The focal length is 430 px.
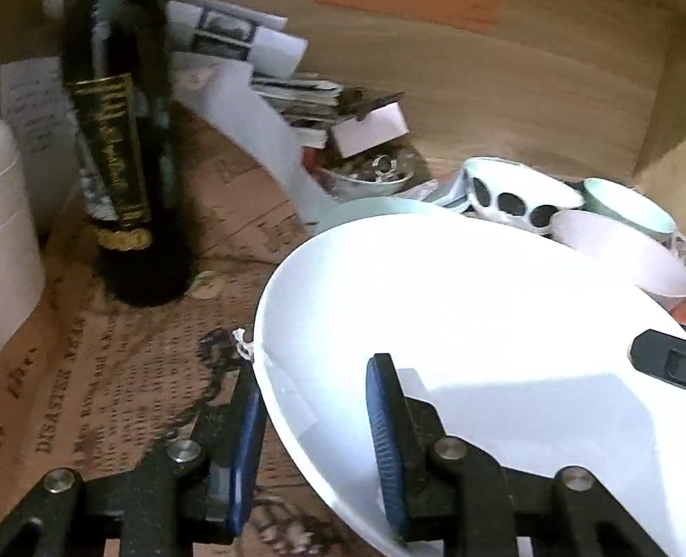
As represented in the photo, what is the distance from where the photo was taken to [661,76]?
1.517 feet

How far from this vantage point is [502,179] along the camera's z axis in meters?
0.49

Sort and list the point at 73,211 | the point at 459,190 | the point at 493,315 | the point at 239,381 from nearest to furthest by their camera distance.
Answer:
the point at 239,381 → the point at 493,315 → the point at 73,211 → the point at 459,190

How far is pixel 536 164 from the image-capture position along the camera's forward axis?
0.53 metres

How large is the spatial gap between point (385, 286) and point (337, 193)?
0.820ft

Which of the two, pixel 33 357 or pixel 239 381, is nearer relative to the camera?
pixel 239 381

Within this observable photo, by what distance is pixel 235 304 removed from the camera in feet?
0.93

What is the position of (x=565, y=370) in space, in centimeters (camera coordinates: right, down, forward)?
(9.5, 4.0, 16.2)

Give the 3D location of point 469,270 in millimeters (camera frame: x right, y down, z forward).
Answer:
(58, -4, 191)

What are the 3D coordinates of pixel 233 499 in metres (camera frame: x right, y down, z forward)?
(-0.020, 0.042, 0.071)

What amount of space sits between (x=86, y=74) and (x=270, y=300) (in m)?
0.17

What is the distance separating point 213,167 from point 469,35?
0.33 metres

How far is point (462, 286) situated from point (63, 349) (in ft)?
0.79

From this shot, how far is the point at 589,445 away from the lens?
13.3 cm

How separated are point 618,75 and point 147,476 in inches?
26.09

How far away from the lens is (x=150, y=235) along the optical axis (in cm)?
25.2

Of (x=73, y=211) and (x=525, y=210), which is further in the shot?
(x=525, y=210)

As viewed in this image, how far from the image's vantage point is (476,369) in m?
0.16

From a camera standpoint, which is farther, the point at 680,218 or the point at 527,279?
the point at 680,218

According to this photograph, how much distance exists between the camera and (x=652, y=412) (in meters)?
0.14

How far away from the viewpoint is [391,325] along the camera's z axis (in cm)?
16.1

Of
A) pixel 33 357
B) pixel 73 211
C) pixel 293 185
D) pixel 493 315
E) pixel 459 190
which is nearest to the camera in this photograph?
pixel 493 315

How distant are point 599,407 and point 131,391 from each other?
0.23 m
